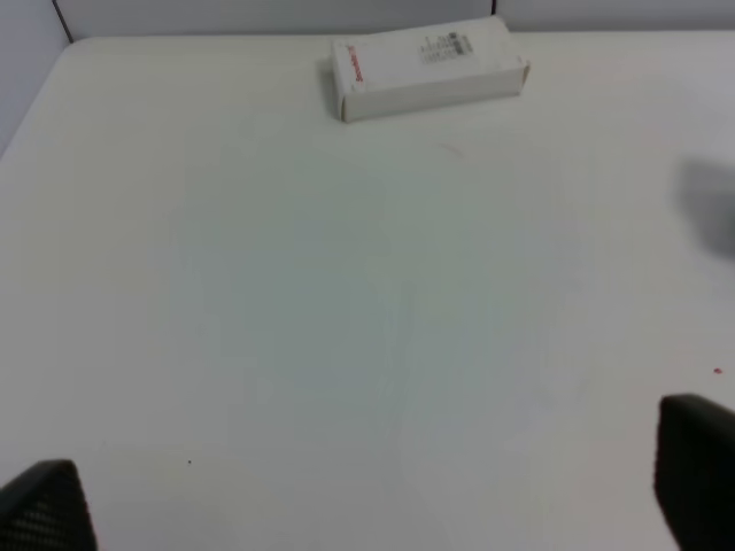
the white box seen at [427, 67] range from camera ... 581 millimeters.
the white box seen at [427, 67] / pixel [642, 139] distance ... 182 millimeters.
pixel [502, 488]–pixel [490, 386] distance ... 63 millimeters.
viewer distance to pixel [502, 488] ... 373 millimeters.
